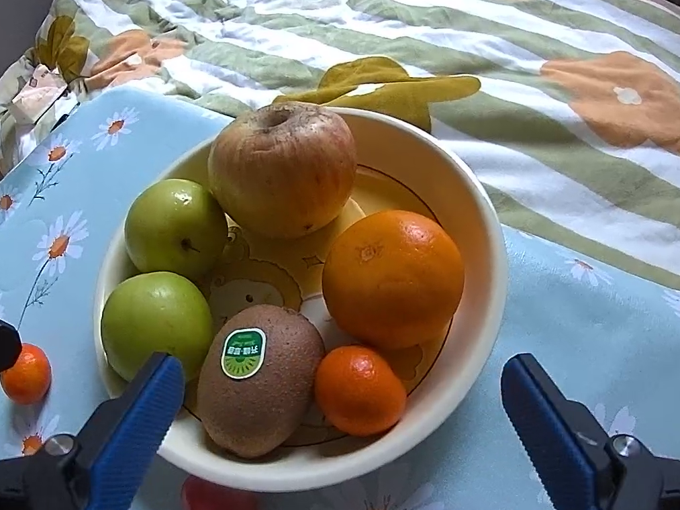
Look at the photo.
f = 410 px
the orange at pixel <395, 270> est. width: 5.5 centimetres
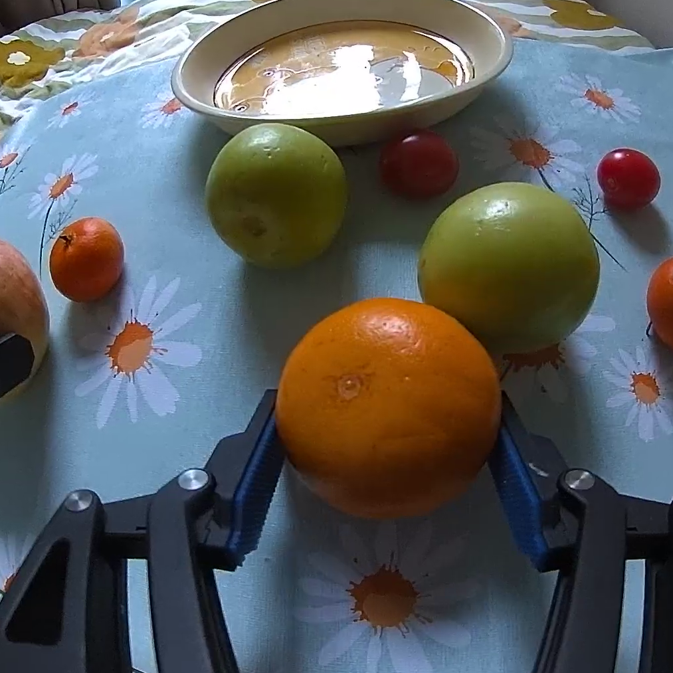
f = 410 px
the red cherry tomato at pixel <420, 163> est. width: 3.2 centimetres
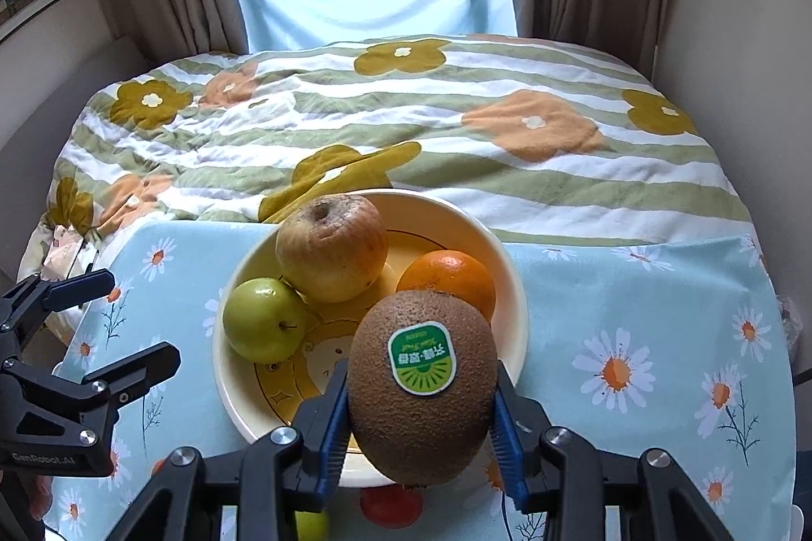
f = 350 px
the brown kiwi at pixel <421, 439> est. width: 4.3 centimetres
